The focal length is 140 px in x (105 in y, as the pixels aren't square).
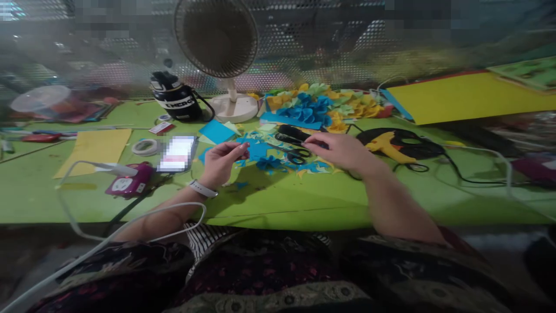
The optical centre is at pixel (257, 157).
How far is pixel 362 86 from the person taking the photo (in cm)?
54.1

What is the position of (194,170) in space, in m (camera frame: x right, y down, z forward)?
(-0.166, 0.044, 0.358)

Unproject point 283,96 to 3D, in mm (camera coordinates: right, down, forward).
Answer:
(100, -305, 506)

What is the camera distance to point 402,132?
0.405 meters

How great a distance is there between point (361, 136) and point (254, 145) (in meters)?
0.333

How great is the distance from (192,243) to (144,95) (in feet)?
2.556

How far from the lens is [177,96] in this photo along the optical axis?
1.336 feet

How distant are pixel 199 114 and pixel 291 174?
0.426 meters

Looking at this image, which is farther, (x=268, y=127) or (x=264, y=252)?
(x=268, y=127)

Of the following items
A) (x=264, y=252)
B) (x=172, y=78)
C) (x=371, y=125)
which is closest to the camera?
(x=264, y=252)

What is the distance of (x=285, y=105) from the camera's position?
48.4 cm

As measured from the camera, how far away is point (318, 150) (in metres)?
0.253

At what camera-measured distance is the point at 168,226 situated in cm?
24.1

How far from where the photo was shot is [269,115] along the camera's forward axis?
0.486m

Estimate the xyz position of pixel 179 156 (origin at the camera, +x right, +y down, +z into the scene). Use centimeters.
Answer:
(-21.8, -0.5, 38.4)

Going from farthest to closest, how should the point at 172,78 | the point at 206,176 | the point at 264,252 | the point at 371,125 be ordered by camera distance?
the point at 371,125
the point at 172,78
the point at 264,252
the point at 206,176

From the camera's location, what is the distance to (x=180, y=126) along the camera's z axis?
0.477m

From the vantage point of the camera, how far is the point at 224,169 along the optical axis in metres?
0.254

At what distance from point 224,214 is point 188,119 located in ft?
1.349

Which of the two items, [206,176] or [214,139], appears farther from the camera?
[214,139]

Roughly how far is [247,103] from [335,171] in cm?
41.3

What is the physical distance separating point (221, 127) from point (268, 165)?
0.229 metres
